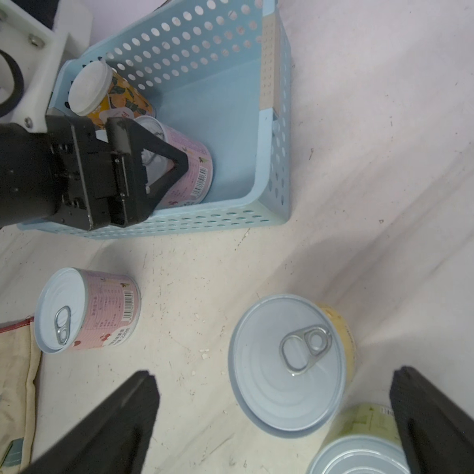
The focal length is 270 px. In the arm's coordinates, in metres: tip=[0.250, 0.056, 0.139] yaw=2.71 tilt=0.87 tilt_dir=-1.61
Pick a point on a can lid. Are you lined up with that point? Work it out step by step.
Can lid: at (287, 362)
Where the gripper would land, going straight down: (321, 362)
Offset right in the picture ≈ -0.022 m
Offset up in the picture ≈ -0.001 m
Picture right, in the arm's axes = (cos(yaw), sin(yaw)) = (cos(2.71), sin(2.71)) = (-0.908, 0.418)
Picture up, in the arm's axes = (-sin(yaw), cos(yaw)) = (-0.418, -0.908)
Move = offset right × picture right + offset up × picture up = -0.022 × (-0.908, 0.418) + (-0.001) × (-0.418, -0.908) = (0.020, -0.008) m
New position = tip + move = (0.250, 0.056) + (0.020, -0.008) = (0.270, 0.048) m
Distance to move = √(0.020² + (-0.008)²) = 0.022 m
Lined up (within 0.02 m)? 0.022 ≥ 0.02, so no
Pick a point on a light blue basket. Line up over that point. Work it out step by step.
Light blue basket: at (205, 55)
Where the gripper would land, going straight down: (321, 362)
Offset right in the picture ≈ -0.126 m
Offset up in the picture ≈ 0.300 m
Picture right, in the arm's axes = (cos(yaw), sin(yaw)) = (cos(2.71), sin(2.71)) = (-0.908, 0.418)
Picture up, in the arm's axes = (-sin(yaw), cos(yaw)) = (-0.418, -0.908)
Move = offset right × picture right + offset up × picture up = -0.126 × (-0.908, 0.418) + 0.300 × (-0.418, -0.908) = (-0.011, -0.325) m
New position = tip + move = (0.250, 0.056) + (-0.011, -0.325) = (0.239, -0.269) m
Distance to move = √((-0.011)² + (-0.325)²) = 0.325 m
Lined up already (within 0.02 m)? 0.325 ≥ 0.02, so no
